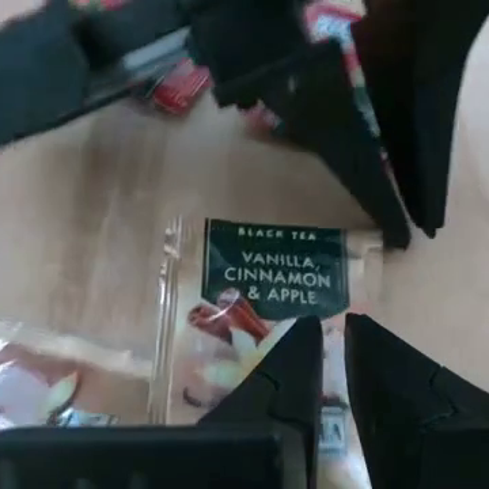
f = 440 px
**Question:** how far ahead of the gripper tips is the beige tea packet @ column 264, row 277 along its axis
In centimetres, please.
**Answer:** 2.1

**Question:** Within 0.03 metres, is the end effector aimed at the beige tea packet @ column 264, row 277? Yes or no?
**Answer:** yes

